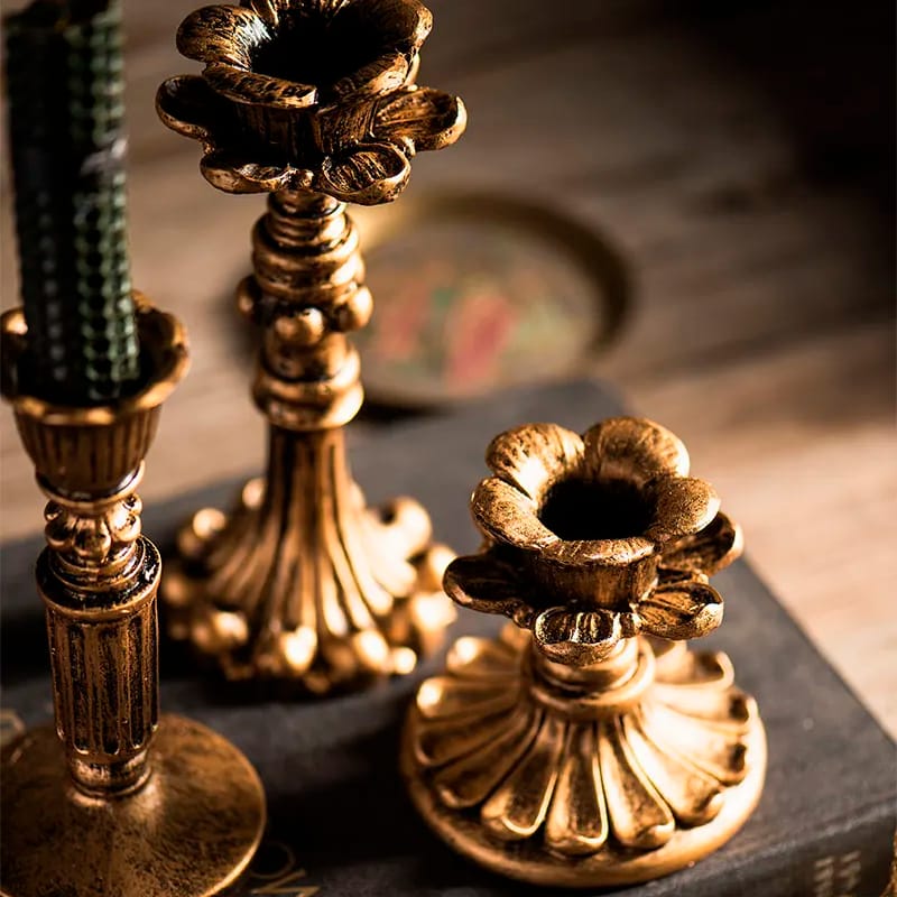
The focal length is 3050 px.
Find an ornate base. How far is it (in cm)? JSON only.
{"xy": [583, 761], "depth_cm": 67.9}
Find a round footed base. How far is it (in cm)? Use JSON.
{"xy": [600, 862], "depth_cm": 67.6}
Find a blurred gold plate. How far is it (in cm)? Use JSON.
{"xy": [483, 296], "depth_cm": 93.5}
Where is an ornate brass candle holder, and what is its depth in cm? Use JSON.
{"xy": [588, 667], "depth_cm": 67.0}
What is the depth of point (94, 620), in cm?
62.4
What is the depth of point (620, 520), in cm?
66.2
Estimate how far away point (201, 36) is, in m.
0.648
